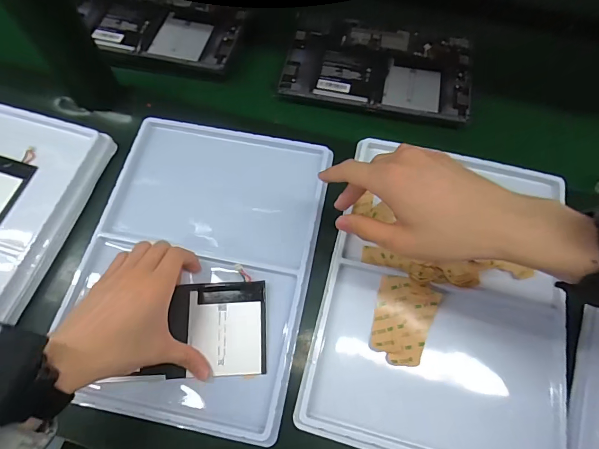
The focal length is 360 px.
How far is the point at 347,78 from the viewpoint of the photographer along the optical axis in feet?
1.660

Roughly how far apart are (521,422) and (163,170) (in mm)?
465

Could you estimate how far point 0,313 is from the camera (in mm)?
367

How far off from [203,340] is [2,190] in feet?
0.952

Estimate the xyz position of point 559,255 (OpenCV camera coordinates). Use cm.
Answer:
(16.2, 1.9, 22.2)

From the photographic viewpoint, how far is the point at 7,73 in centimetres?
55.5

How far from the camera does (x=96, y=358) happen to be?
0.925 feet

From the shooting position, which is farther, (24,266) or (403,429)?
(24,266)

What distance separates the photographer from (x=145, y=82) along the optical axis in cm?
48.2

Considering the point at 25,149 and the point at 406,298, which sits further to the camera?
the point at 25,149

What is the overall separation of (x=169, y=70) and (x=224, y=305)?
32.0 cm

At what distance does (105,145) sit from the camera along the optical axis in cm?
45.0

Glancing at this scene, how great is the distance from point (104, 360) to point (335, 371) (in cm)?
20.1

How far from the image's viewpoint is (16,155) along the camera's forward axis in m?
0.439

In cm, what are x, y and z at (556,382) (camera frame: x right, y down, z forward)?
(24.5, 15.1, 34.2)

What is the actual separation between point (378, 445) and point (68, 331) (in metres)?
0.276

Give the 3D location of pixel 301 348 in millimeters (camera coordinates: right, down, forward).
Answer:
(3, 125, 369)

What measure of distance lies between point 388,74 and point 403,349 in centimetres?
36.6

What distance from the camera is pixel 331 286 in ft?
1.259

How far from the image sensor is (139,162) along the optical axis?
0.446m

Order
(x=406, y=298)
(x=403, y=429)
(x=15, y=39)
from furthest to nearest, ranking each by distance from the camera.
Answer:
(x=15, y=39) → (x=406, y=298) → (x=403, y=429)

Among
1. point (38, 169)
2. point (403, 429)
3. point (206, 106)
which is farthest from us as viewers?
point (206, 106)

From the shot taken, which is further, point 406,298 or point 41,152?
point 41,152
